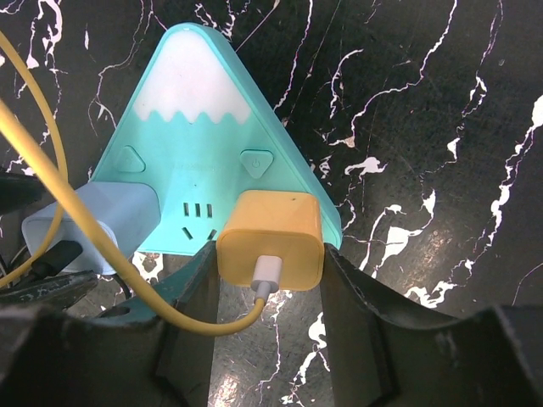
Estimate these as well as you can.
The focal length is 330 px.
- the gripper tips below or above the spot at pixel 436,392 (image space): above
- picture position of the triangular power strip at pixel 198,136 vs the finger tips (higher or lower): higher
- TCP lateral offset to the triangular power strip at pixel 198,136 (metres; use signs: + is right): -0.034
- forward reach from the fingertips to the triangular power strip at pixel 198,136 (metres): 0.046
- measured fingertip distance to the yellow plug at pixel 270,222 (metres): 0.022
